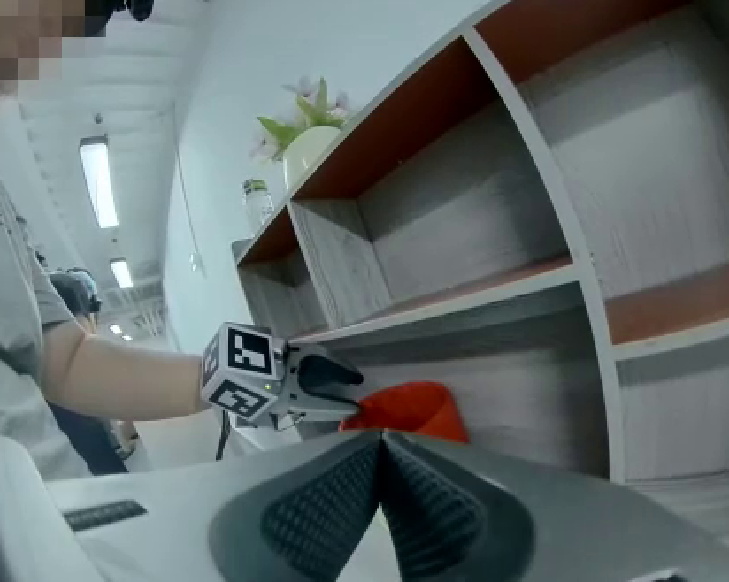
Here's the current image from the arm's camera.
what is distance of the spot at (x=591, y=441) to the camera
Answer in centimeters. The spot at (x=591, y=441) sits 25.5 centimeters from the camera.
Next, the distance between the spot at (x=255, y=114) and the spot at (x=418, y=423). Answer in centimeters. In the real scene, the spot at (x=255, y=114) and the spot at (x=418, y=423) are separated by 86.7 centimeters, point to point.
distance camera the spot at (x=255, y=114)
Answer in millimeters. From where the picture was taken, the spot at (x=255, y=114) is about 651 millimeters away.
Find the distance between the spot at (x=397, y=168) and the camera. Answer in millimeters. The spot at (x=397, y=168) lies at roughly 387 millimeters from the camera.
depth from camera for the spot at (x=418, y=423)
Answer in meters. In this image, the depth of the spot at (x=418, y=423) is roughly 0.451 meters.
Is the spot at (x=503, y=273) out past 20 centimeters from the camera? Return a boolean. True
